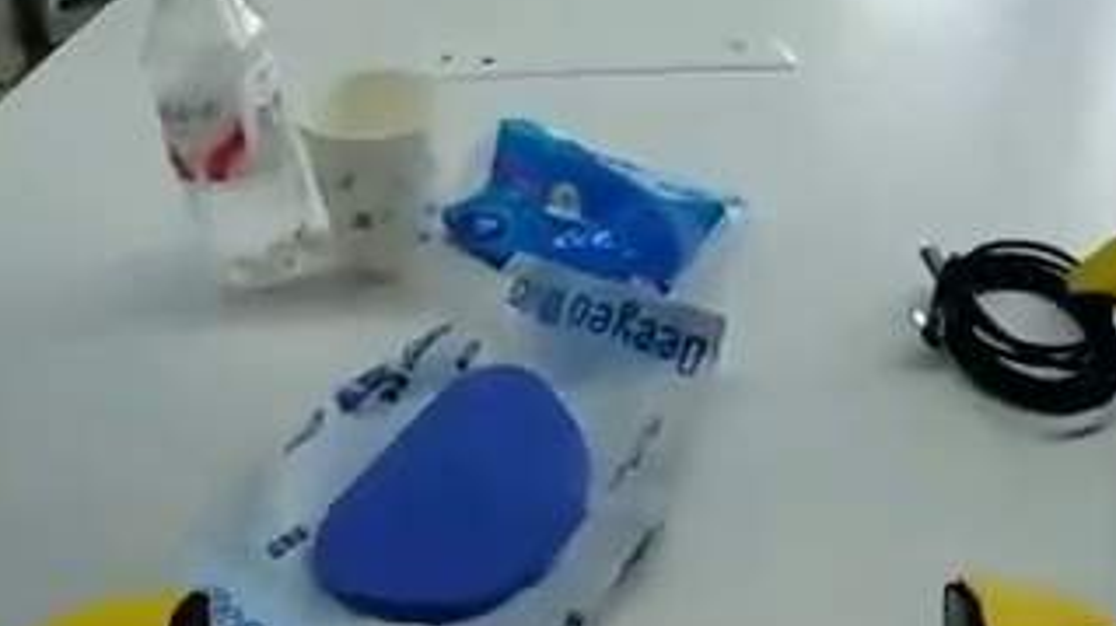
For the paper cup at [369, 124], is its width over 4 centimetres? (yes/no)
Yes.
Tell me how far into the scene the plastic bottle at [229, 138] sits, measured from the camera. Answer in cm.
It's roughly 28.7 centimetres from the lens.
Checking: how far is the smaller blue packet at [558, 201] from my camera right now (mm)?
It's 369 millimetres away.
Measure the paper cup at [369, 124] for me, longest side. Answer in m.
I make the paper cup at [369, 124] about 0.097 metres.
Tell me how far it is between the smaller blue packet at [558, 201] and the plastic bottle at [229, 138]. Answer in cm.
Straight line: 16.3 centimetres.
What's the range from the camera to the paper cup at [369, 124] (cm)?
Close to 31.3 centimetres.
